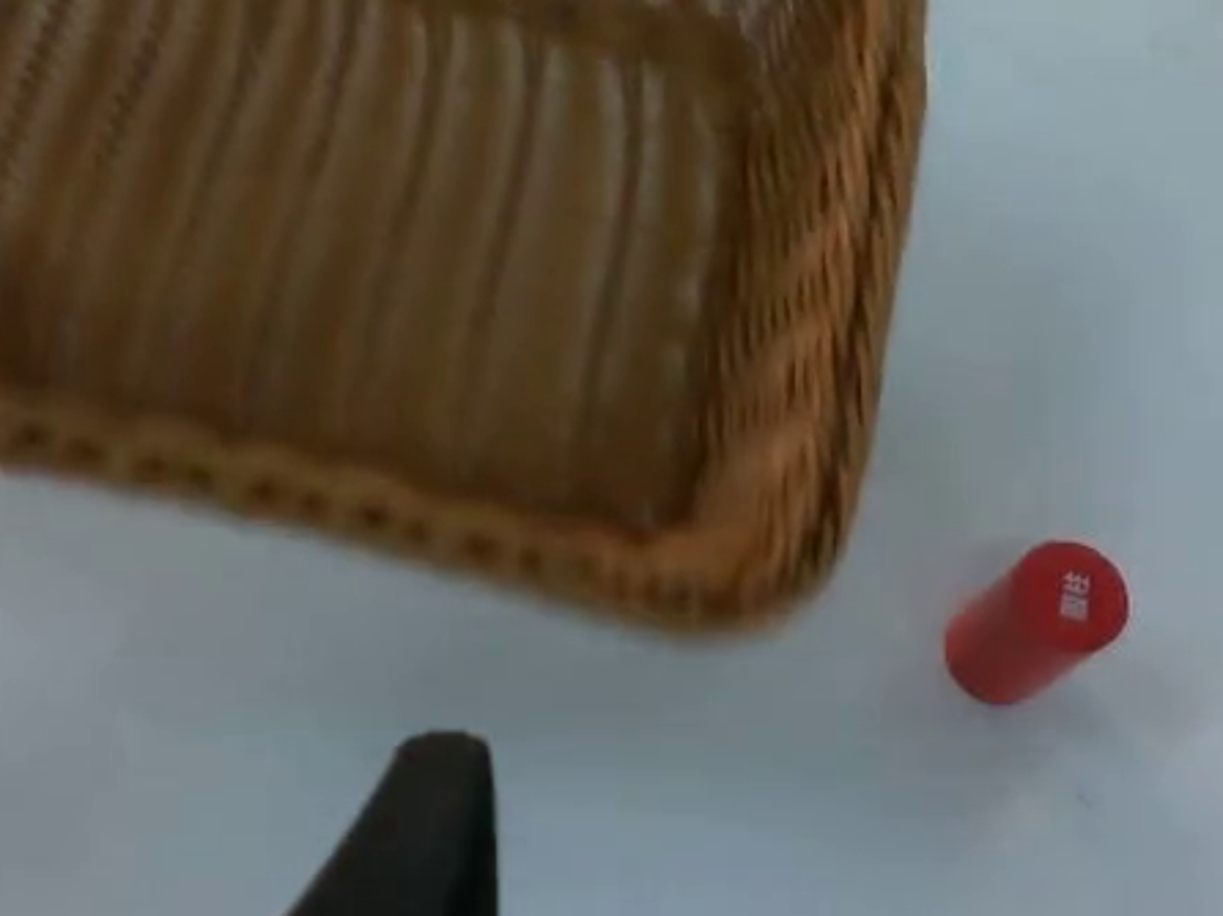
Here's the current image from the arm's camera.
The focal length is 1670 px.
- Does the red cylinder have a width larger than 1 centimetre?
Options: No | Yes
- Yes
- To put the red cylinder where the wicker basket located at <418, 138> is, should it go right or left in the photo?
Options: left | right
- left
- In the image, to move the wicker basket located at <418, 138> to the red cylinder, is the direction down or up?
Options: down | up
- down
